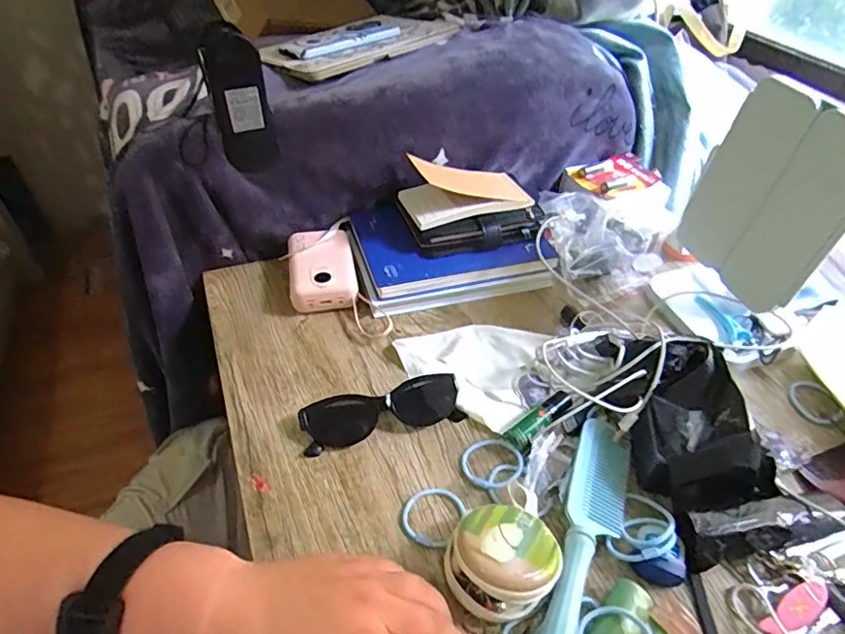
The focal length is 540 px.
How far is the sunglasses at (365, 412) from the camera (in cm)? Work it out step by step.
Edge pixels: (301, 430), (458, 391)
Actual size ≈ 14.1 cm
Size in the image = √((458 − 301)² + (430 − 391)²) = 162 px
Depth = focal length × actual size ÷ size in the image = 540 × 14.1 ÷ 162 = 47.0 cm
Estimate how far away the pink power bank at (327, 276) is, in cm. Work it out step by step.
Edge pixels: (322, 231), (322, 311)
Actual size ≈ 8.8 cm
Size in the image = 311 − 231 = 80 px
Depth = focal length × actual size ÷ size in the image = 540 × 8.8 ÷ 80 = 59.4 cm
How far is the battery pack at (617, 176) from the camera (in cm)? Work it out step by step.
Edge pixels: (562, 186), (661, 176)
Actual size ≈ 13.4 cm
Size in the image = √((661 − 562)² + (186 − 176)²) = 100 px
Depth = focal length × actual size ÷ size in the image = 540 × 13.4 ÷ 100 = 72.4 cm
